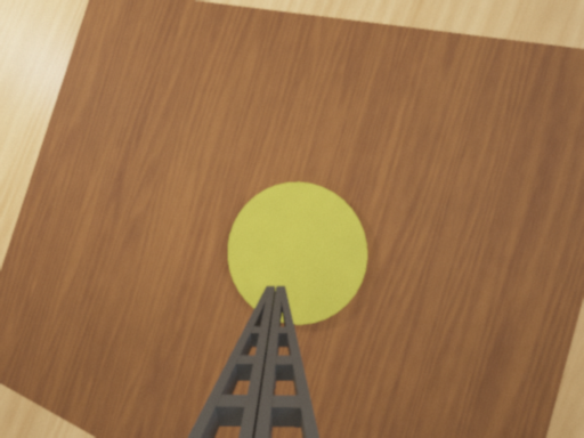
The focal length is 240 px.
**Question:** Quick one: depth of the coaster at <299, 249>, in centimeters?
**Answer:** Somewhere near 15.9 cm.

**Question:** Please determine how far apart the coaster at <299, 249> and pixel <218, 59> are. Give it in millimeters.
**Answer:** 158 mm or so.

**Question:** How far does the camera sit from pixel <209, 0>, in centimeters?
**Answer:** 19.0 cm, roughly.

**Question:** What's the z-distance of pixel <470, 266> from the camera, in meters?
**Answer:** Its depth is about 0.144 m.

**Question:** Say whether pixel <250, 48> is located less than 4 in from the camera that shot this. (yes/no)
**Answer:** No

